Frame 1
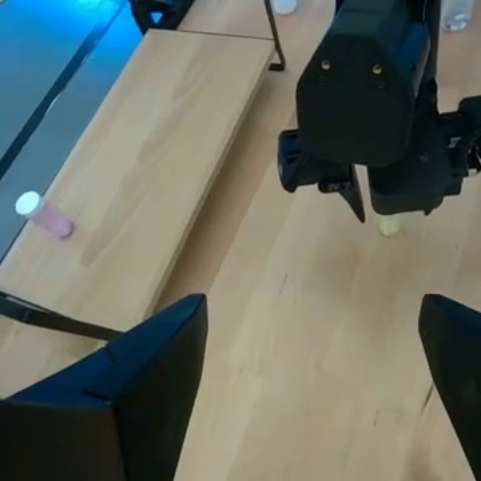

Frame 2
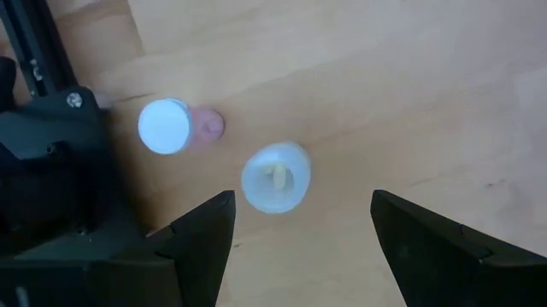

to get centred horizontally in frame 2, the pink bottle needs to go right.
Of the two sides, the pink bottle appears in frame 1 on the left.
